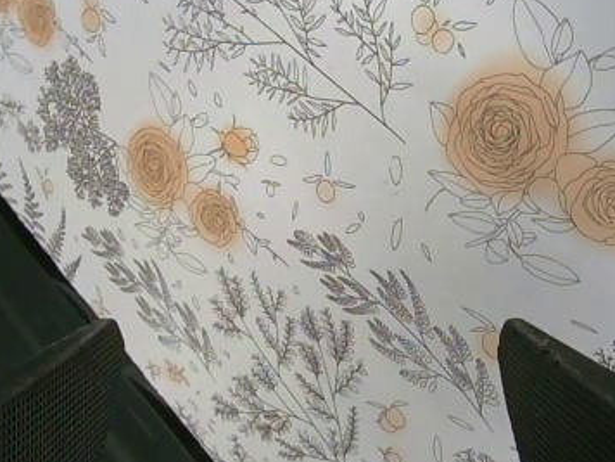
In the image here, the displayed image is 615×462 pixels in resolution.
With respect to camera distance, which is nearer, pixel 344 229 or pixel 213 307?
pixel 344 229

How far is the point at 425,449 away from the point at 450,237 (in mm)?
93

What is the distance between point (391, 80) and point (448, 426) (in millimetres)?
137

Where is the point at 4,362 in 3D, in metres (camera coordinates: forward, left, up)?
(0.465, 0.208, -0.090)

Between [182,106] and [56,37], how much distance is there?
9.2 centimetres

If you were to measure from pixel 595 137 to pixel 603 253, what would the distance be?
0.124 ft

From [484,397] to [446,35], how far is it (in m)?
0.134

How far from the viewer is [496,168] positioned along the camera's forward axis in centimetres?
23.3

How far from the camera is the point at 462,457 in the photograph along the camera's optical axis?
27.0cm

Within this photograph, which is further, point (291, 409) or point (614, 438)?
point (291, 409)

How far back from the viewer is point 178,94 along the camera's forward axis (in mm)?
309

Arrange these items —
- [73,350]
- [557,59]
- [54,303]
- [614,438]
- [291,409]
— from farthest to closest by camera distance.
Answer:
[54,303], [291,409], [557,59], [73,350], [614,438]

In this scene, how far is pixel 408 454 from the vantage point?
285 mm

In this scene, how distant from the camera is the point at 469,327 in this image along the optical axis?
25.3cm

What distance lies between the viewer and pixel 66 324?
0.409 meters

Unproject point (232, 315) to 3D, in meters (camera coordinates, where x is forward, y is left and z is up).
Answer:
(0.325, 0.036, -0.041)

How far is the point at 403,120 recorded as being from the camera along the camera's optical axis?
24.8 centimetres

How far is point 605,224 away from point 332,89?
0.111 meters

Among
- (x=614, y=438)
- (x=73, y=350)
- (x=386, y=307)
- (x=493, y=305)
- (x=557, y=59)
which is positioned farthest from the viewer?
(x=386, y=307)

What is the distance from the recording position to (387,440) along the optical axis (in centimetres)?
28.9

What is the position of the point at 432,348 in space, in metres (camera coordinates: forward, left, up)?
(0.265, -0.049, -0.046)

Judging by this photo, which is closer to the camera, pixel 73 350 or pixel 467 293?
pixel 73 350

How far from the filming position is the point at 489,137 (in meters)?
0.232
